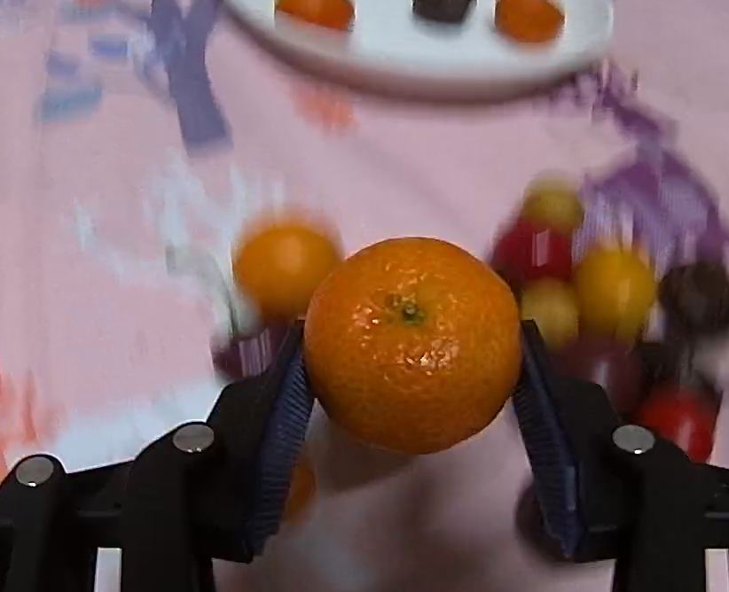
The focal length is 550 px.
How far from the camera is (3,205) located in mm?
205

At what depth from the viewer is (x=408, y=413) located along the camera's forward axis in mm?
97

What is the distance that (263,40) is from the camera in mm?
270

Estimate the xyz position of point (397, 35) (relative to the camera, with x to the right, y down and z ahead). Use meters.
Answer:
(0.018, -0.150, 0.290)

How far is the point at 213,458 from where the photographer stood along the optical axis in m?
0.079

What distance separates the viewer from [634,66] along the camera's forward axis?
1.008 ft

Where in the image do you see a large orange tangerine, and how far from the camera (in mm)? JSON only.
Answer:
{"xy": [411, 344], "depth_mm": 97}

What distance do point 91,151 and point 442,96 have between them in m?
0.179

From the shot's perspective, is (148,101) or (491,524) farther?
(148,101)

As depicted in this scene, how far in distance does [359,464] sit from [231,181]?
131 mm

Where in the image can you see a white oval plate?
(419, 60)

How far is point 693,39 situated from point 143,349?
42.7cm

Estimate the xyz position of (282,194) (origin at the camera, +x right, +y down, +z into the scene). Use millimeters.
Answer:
(-35, -42, 227)

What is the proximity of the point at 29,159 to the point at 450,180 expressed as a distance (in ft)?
0.660

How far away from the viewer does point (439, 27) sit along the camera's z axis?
29.2 cm

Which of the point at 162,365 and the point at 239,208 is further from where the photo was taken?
the point at 239,208

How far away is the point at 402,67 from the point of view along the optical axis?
231 mm

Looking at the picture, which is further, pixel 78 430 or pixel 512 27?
pixel 512 27

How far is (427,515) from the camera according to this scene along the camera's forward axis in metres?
0.167
